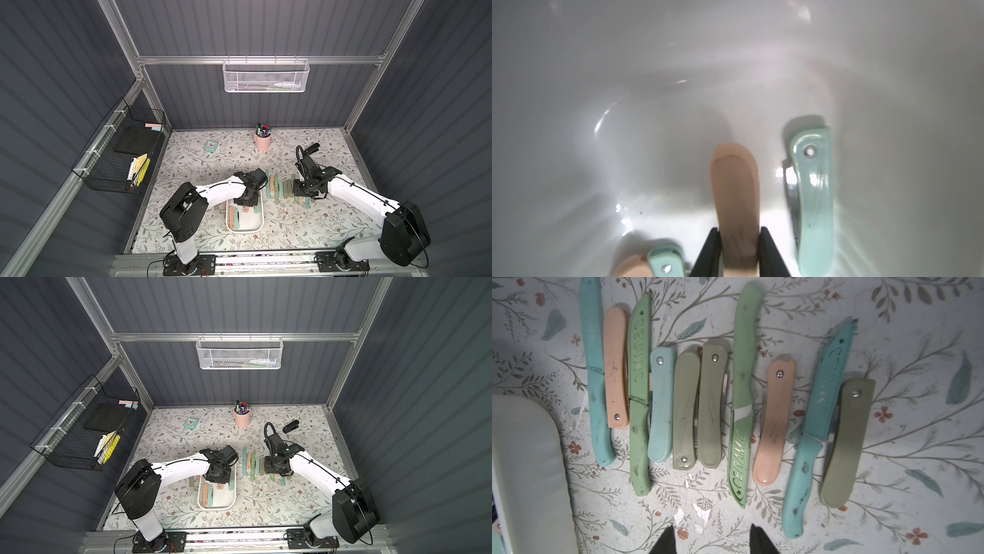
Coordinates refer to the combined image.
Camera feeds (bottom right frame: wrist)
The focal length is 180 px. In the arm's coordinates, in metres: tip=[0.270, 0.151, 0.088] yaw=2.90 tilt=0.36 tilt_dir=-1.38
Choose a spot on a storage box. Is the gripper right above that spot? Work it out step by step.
Storage box: pixel (526, 470)
Going straight down, the gripper lands at: (730, 480)
Error right in the picture ≈ -0.173 m
Error up in the picture ≈ 0.010 m
Picture right, in the arm's axes = (cos(yaw), sin(yaw)) = (cos(2.90), sin(2.90)) = (-0.971, 0.239)
Picture up, in the arm's axes = (-sin(yaw), cos(yaw)) = (-0.239, -0.971)
Move = error right · picture right + error up · picture up = -0.173 · (-0.971, 0.239) + 0.010 · (-0.239, -0.971) = (0.166, -0.051) m
Target = tip + move = (0.270, 0.151) + (0.166, -0.051) = (0.436, 0.100) m
Distance to move = √(0.166² + (-0.051)²) = 0.174 m
Lined up (within 0.02 m)? 0.174 ≥ 0.02, so no
